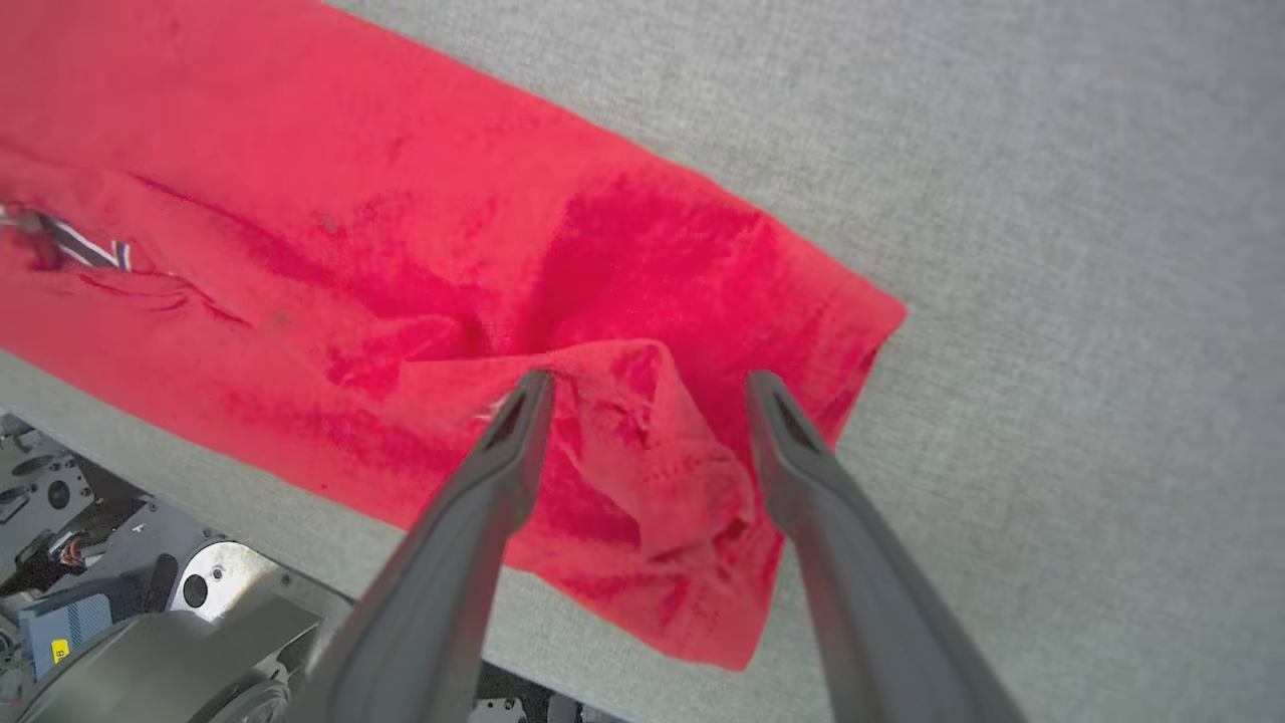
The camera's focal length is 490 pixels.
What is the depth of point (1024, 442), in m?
0.143
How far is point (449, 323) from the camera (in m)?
0.143
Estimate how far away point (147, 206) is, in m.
0.150
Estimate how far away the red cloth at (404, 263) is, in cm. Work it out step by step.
Physical size ≈ 14.0 cm
Opposite edges: (305, 487), (488, 77)
Apparent size = √((488 − 305)² + (487 − 77)²) = 449 px
Distance = focal length × physical size ÷ apparent size = 490 × 14.0 ÷ 449 = 15.3 cm
